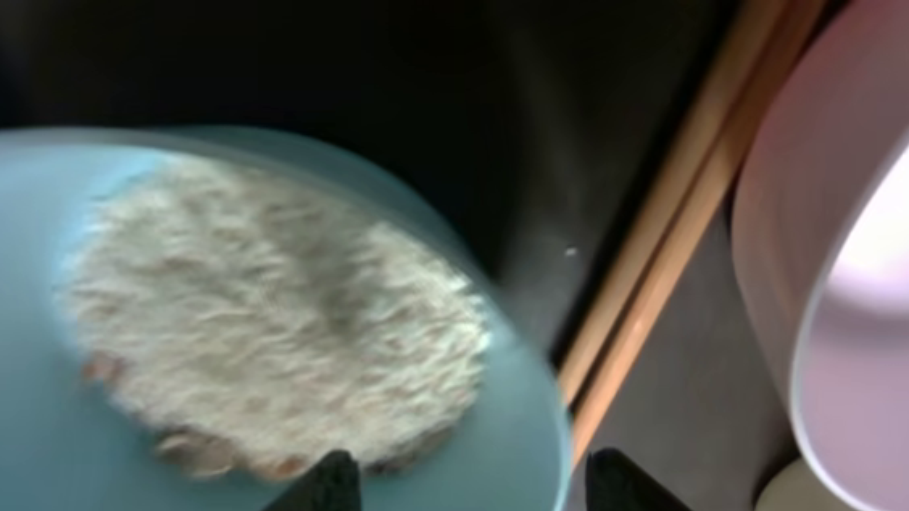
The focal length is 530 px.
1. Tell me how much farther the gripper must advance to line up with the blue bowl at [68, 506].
About 0.3 in.
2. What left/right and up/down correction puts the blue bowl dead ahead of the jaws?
3.3 in to the left, then 0.7 in down.
